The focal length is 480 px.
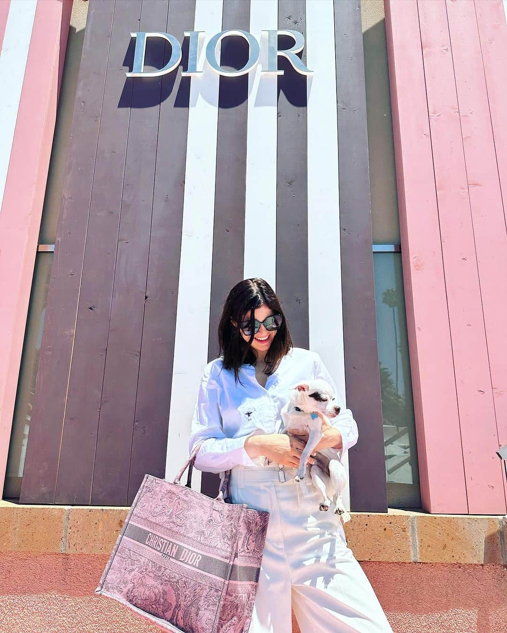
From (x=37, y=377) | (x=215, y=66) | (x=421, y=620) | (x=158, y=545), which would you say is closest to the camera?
(x=158, y=545)

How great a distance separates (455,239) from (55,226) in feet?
8.85

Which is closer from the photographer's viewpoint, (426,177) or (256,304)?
(256,304)

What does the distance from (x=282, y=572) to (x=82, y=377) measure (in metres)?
1.70

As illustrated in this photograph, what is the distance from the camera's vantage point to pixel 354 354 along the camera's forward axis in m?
2.76

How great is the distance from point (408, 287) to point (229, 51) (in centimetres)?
207

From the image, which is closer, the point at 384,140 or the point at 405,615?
the point at 405,615

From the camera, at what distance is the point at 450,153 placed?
3.14 metres

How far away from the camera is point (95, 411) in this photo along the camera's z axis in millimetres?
2748

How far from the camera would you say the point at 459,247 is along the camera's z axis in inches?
116

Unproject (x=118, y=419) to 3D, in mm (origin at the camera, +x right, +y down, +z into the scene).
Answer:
(-770, 584, 2727)

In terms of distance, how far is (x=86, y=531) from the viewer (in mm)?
2459

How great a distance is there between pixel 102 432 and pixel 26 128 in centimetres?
214

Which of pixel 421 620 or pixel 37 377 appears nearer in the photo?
pixel 421 620

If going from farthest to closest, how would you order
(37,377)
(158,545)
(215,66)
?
(215,66)
(37,377)
(158,545)

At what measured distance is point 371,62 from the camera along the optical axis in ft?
11.8

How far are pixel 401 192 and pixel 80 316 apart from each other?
7.17 feet

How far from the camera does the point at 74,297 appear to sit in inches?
116

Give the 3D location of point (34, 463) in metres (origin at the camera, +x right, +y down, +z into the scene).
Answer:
(-1.22, 0.82, 2.68)

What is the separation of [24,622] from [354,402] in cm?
204

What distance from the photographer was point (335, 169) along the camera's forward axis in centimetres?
309

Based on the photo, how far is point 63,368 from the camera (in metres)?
2.83

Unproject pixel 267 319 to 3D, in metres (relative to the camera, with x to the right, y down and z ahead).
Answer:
(0.05, 0.01, 1.90)
